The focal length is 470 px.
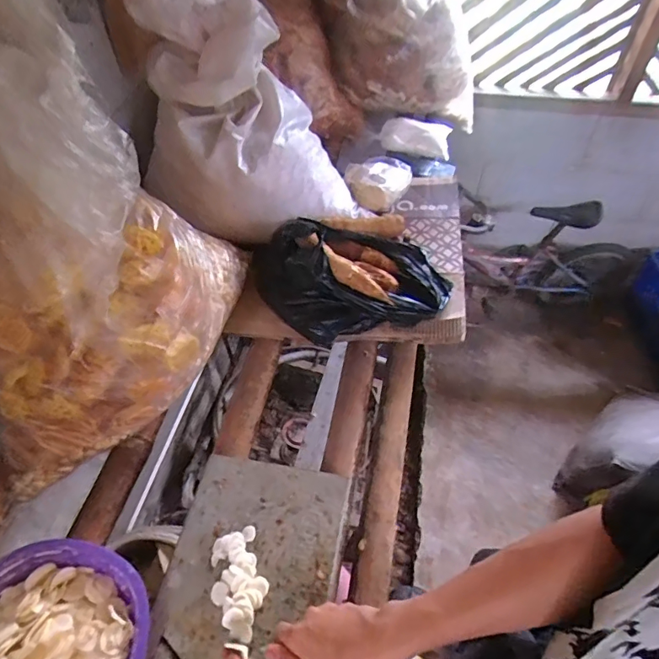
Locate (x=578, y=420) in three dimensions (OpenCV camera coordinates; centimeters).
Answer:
(89.3, 32.5, 170.2)

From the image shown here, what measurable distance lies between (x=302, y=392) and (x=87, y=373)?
1302 millimetres

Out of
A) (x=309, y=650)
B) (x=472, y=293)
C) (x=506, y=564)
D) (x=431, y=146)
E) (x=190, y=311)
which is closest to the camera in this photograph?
(x=506, y=564)

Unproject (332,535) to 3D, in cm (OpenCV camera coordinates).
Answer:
(0.4, 25.8, 59.3)

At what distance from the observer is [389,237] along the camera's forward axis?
0.93 metres

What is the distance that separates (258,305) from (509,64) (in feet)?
3.45

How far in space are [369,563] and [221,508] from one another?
0.666 ft

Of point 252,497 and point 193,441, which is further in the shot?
point 193,441

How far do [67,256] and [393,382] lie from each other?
479 millimetres

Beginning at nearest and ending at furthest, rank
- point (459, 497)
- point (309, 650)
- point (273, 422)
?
point (309, 650) < point (459, 497) < point (273, 422)

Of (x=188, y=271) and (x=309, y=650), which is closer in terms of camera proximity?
(x=309, y=650)

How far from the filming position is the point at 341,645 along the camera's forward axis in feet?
1.45

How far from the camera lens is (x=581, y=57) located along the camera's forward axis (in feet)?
4.67

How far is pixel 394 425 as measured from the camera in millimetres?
703

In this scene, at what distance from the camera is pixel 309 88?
43.83 inches

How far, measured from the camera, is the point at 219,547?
0.59 m

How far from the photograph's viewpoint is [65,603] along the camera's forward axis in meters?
0.54

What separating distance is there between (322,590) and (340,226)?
0.61 meters

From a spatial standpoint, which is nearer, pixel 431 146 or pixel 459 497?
pixel 431 146

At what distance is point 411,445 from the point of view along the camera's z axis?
1.66 metres

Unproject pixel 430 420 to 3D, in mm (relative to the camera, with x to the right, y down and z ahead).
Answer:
(363, 330, 1712)

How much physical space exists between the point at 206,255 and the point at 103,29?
54.8 cm

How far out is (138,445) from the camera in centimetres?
71.2
